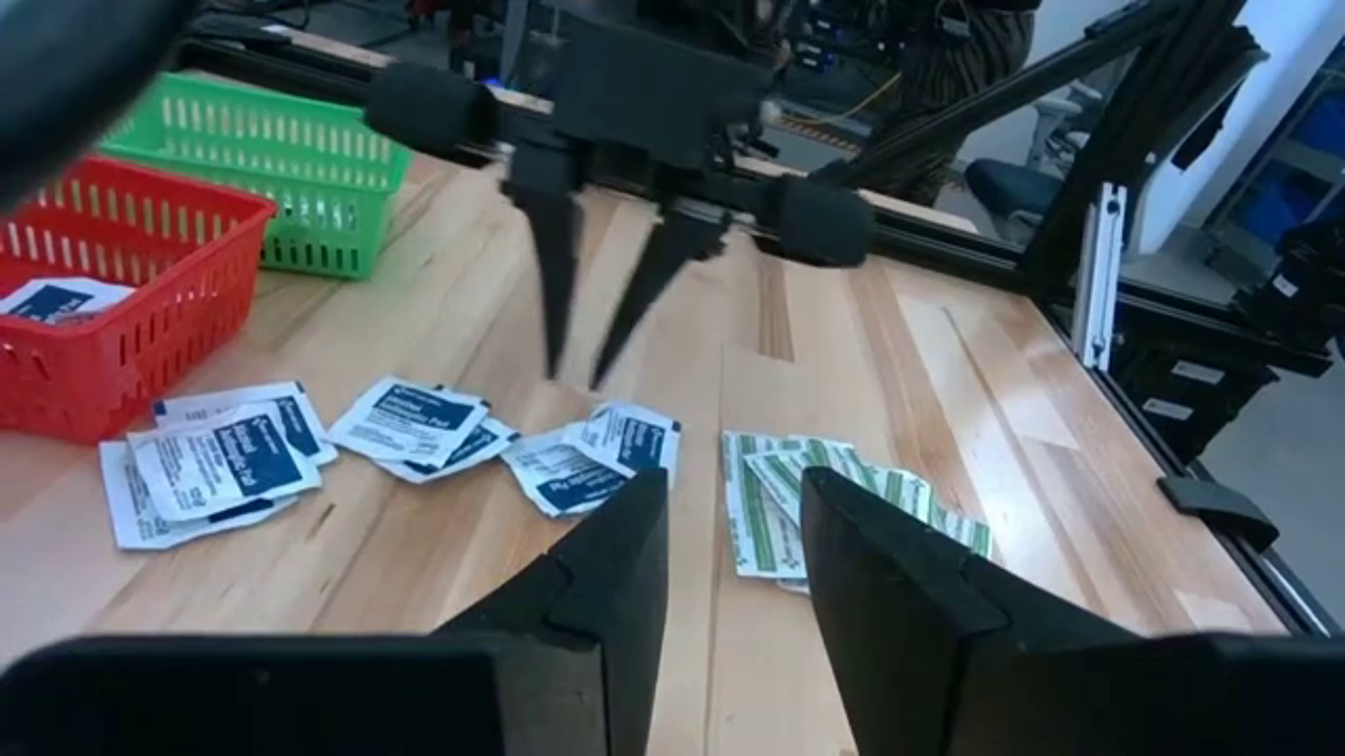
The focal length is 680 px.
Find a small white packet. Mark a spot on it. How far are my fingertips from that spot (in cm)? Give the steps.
Where the fingertips would meet: at (740, 503), depth ≈ 11.0 cm
Small white packet: at (408, 423), depth ≈ 27.4 cm
Forward = object depth − fingertip depth = 27.4 − 11.0 = 16.4 cm
Right of the fingertips ≈ -11.8 cm
Down from the fingertips ≈ -0.4 cm
Distance = √(forward² + right² + down²) = √(16.4² + (-11.8)² + (-0.4)²) = 20.2 cm
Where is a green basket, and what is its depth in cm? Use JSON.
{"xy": [286, 148], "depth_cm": 38.7}
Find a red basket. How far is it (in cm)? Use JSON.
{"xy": [133, 227], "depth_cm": 28.7}
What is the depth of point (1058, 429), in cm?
40.9
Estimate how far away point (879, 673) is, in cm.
7.6
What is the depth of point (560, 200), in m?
0.25
